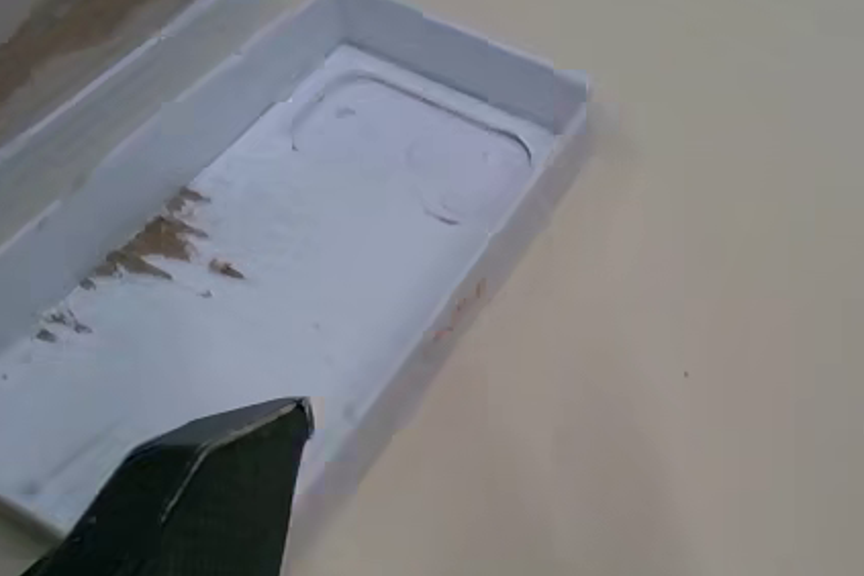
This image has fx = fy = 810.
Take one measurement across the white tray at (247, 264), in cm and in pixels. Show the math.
True span ≈ 10.2 cm
Endpoints: (104, 162), (423, 389)
Span in the image = √((423 - 104)² + (389 - 162)²) = 392 px
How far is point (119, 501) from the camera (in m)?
0.066
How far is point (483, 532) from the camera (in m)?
0.187
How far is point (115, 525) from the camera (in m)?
0.063
